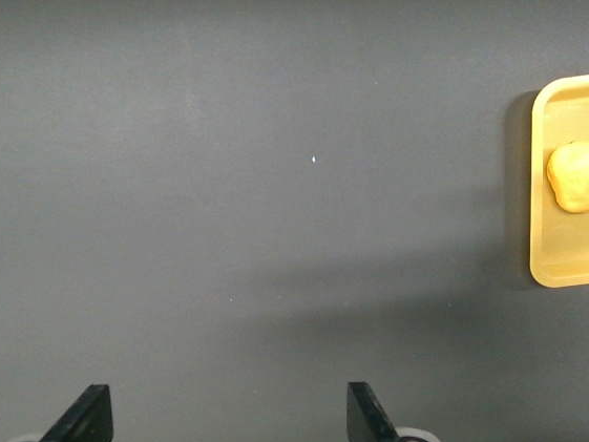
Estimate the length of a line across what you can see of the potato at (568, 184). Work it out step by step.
Real size ~ 8.4 cm
Opposite edges: (568, 144), (568, 211)
Size in the image = 211 - 144 = 67 px
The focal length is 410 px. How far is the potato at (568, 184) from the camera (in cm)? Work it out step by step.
Depth = focal length * real size / size in the image = 410 * 8.4 / 67 = 51.4 cm
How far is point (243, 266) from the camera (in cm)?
55.8
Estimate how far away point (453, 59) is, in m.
0.504
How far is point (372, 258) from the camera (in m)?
0.556
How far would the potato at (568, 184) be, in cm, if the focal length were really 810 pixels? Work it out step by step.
Depth = focal length * real size / size in the image = 810 * 8.4 / 67 = 101.6 cm
